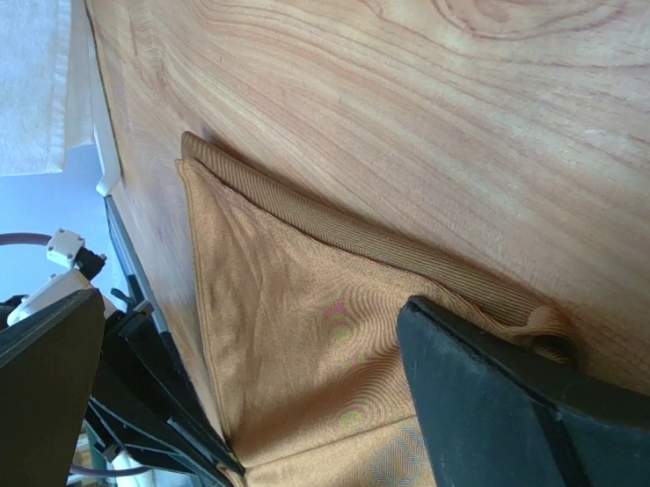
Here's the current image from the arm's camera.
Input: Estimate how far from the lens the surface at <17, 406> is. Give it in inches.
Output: 4 inches
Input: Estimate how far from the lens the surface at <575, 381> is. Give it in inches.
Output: 3 inches
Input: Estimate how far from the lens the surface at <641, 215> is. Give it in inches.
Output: 4 inches
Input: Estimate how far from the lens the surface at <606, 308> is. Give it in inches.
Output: 4 inches
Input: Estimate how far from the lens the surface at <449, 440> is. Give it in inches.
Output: 5 inches
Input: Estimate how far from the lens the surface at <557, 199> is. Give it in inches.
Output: 4 inches
